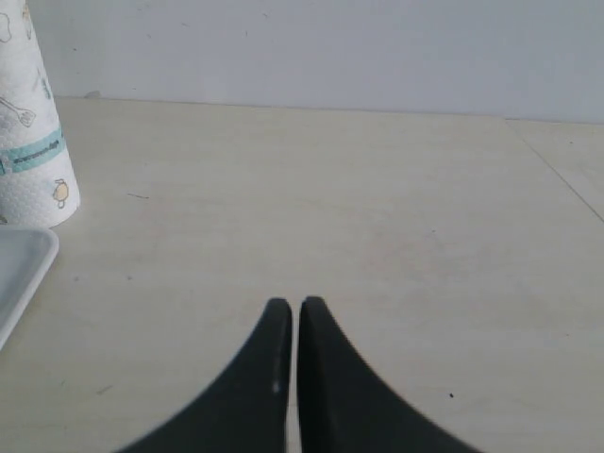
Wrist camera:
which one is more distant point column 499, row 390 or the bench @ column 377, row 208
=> the bench @ column 377, row 208
